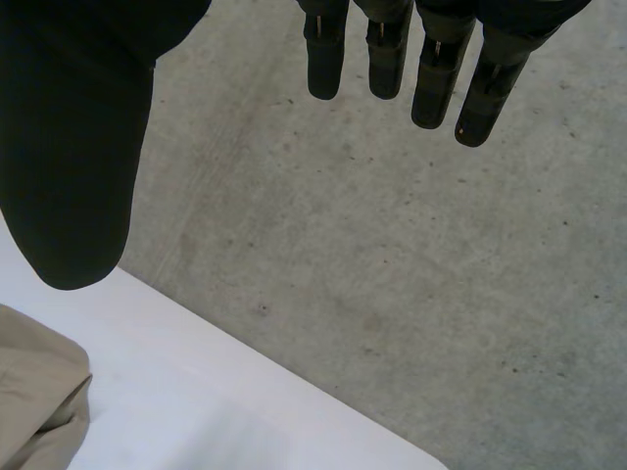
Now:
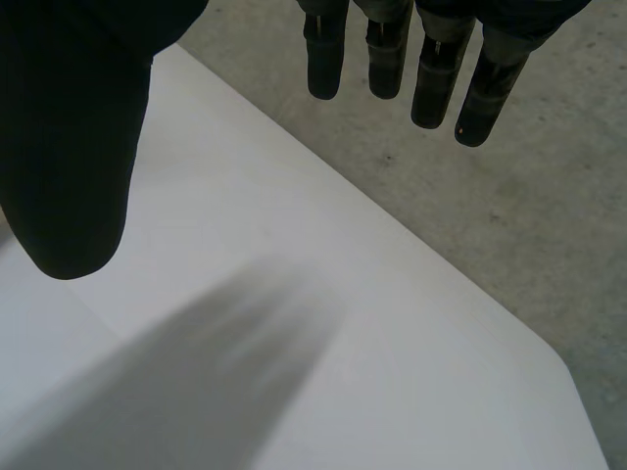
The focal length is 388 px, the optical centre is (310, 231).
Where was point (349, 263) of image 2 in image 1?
[223, 455]
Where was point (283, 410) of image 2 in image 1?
out of view
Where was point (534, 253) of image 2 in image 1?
[408, 377]
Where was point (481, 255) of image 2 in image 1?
[364, 386]
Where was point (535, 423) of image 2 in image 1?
out of view
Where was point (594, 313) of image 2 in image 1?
[469, 423]
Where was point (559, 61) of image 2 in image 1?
[388, 215]
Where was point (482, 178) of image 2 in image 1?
[350, 316]
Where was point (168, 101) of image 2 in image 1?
[19, 307]
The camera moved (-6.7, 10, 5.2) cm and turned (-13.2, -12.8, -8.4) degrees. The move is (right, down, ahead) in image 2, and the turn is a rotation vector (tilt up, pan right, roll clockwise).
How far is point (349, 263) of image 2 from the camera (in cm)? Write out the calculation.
Same point in image 1: (223, 455)
Lens distortion: small
Corrected for the turn = (223, 455) rotated by (13.2, 12.8, 8.4) degrees = (293, 337)
Shift in y = 337 - 263 = 74 px
Pixels from centre = 337 - 231 = 106 px
Depth = (focal length * move down - pixels from centre * move ahead) / shift = (388 * 10 - 106 * 5.2) / 74 = (3880 - 551.2) / 74 = 3328.8 / 74 = 45.0 cm
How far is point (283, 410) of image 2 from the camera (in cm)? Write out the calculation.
Same point in image 1: out of view, so can't triangulate
Depth ~ 24.1 cm
